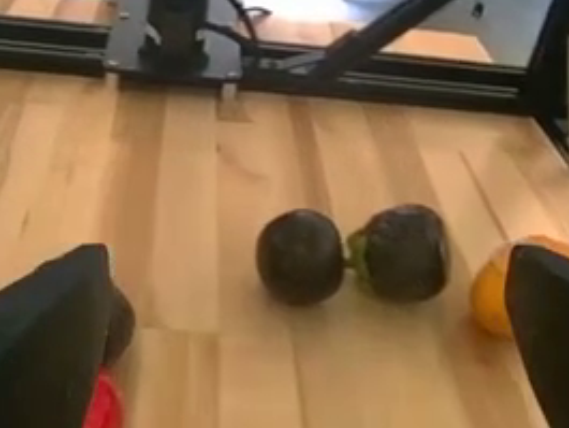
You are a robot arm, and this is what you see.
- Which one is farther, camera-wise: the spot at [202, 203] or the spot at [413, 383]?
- Probably the spot at [202, 203].
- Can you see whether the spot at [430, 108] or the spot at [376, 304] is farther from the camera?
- The spot at [430, 108].
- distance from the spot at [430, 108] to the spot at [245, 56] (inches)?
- That's roughly 7.4 inches.
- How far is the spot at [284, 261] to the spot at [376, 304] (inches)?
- It's about 3.0 inches.
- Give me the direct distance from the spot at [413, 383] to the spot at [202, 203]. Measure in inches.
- About 7.8 inches, straight-line.
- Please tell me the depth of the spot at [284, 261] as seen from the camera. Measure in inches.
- The spot at [284, 261] sits about 16.8 inches away.
